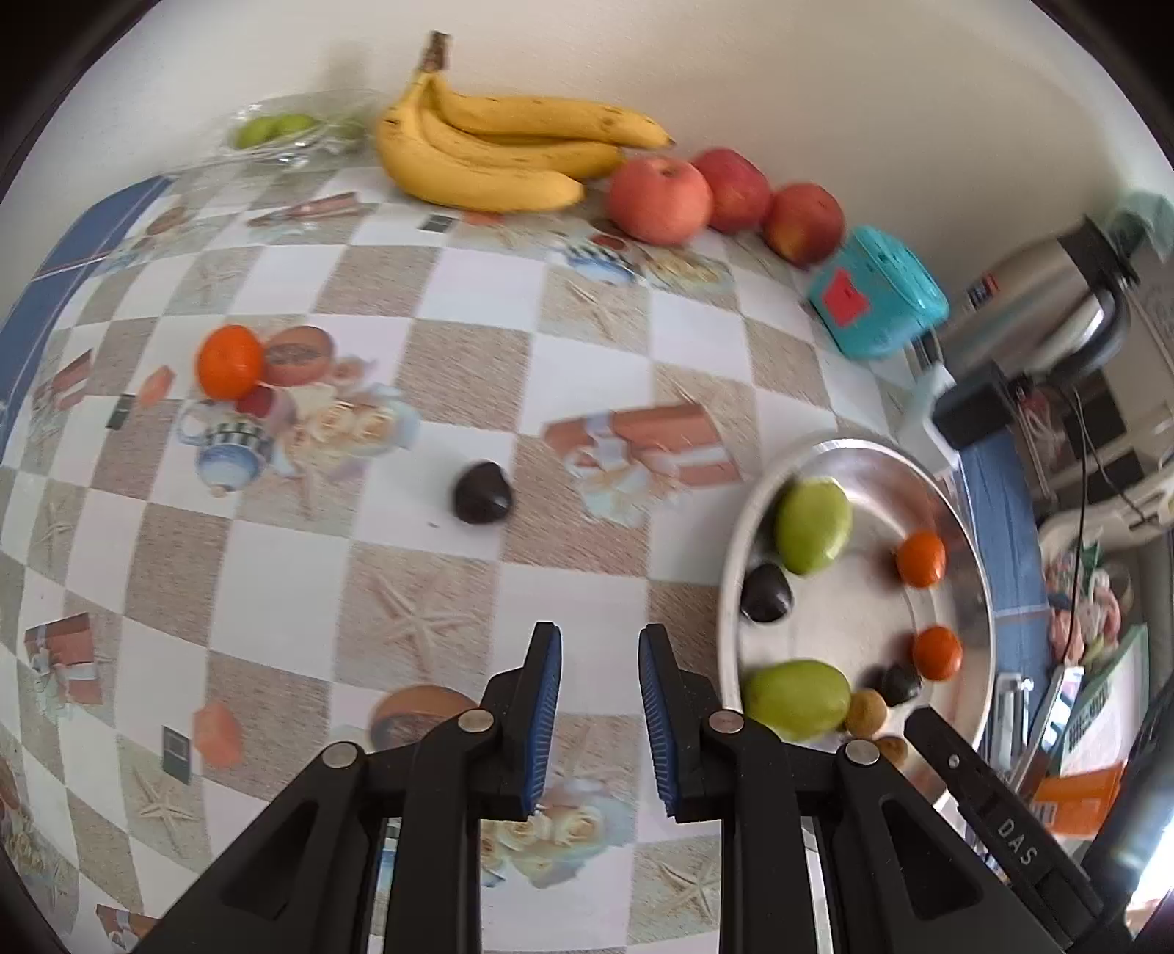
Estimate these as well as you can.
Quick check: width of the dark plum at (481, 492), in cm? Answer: 3 cm.
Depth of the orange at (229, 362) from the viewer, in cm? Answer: 15 cm.
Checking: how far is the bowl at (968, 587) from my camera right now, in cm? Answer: 23 cm.
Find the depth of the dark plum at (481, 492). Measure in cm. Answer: 18 cm.
